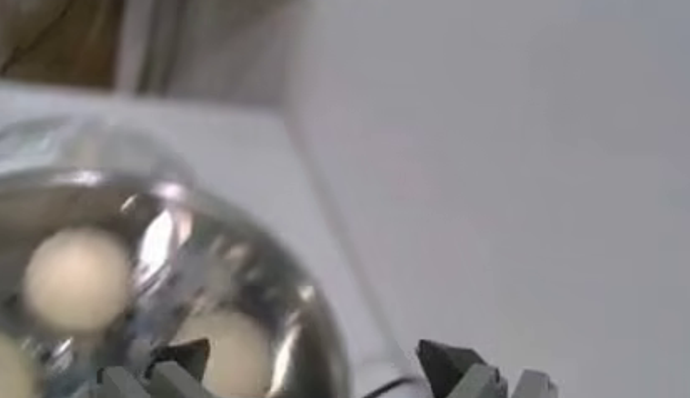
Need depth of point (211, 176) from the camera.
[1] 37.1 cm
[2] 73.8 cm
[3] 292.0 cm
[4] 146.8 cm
[2]
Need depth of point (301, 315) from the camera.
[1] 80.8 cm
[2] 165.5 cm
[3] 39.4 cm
[3]
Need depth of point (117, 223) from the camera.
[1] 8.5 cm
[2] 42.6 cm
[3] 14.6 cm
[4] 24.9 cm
[2]
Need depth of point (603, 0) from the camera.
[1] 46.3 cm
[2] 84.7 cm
[1]
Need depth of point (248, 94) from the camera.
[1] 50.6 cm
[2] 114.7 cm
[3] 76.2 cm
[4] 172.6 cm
[2]
